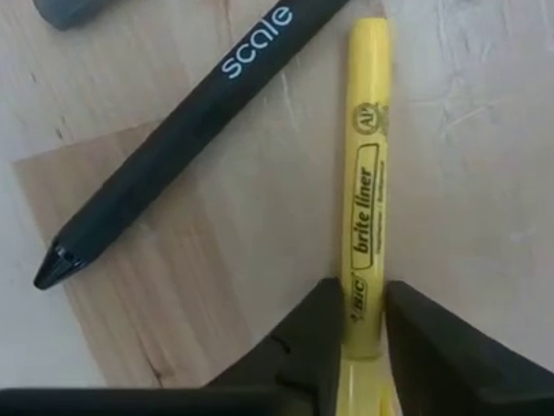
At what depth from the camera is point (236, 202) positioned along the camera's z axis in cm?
9.2

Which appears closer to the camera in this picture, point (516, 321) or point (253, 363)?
point (253, 363)

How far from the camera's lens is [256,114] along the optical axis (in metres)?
0.088

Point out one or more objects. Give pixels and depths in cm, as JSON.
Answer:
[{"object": "black pen", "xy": [198, 105], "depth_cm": 8.4}, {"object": "yellow highlighter", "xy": [363, 179], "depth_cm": 8.6}]

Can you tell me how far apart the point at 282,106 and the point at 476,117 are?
40 millimetres

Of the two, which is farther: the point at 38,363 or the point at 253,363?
the point at 38,363

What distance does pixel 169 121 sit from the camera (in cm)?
8.6

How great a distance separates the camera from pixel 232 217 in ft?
0.302

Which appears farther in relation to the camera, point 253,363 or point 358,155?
point 358,155

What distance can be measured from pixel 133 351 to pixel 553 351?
0.098m

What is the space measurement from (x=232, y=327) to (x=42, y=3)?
0.235 ft

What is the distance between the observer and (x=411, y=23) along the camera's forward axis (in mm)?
85

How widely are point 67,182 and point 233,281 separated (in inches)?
1.51

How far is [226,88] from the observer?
8.4cm

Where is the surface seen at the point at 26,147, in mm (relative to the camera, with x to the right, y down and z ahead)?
(-48, -12, 90)

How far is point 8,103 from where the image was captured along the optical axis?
0.290 feet

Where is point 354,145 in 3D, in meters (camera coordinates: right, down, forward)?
(0.015, -0.012, 0.086)

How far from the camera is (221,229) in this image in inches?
3.65
